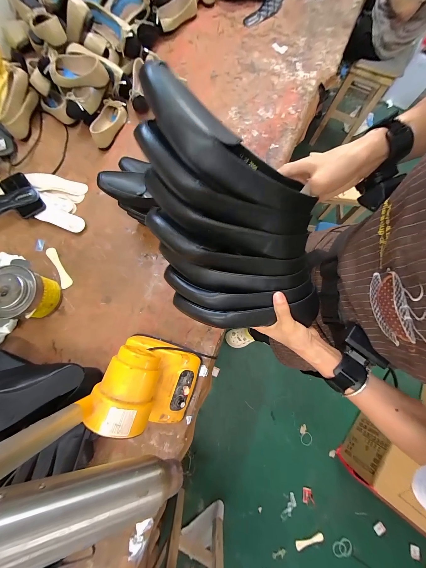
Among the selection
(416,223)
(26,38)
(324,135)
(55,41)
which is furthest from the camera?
(324,135)

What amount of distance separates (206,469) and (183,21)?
2.212m

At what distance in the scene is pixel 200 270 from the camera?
0.297 m

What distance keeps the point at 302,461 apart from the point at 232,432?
0.459 meters

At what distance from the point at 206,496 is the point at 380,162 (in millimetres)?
1564

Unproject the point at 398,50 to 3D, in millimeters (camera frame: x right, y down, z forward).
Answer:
(940, -1185, 1044)

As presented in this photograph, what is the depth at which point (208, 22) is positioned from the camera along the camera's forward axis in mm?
880

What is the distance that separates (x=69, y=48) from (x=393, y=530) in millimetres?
2651

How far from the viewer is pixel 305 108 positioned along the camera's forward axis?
31.31 inches

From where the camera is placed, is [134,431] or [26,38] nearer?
[134,431]

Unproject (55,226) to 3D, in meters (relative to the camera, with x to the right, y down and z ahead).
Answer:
(-0.511, -0.186, 0.667)

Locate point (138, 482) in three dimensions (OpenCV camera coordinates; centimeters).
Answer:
(-8.3, 22.2, 23.1)

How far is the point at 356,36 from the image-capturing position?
1046mm

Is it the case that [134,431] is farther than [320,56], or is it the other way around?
[320,56]

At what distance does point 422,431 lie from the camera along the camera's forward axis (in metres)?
0.244

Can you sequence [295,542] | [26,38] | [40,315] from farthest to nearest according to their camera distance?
[295,542], [26,38], [40,315]

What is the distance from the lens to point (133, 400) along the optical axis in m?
0.399

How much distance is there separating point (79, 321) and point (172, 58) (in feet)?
3.612

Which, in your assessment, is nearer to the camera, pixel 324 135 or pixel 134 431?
pixel 134 431

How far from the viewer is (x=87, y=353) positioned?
1.928 feet

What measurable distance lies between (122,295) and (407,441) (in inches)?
25.72

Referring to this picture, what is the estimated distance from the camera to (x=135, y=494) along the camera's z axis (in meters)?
0.220

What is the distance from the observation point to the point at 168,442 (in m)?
0.546
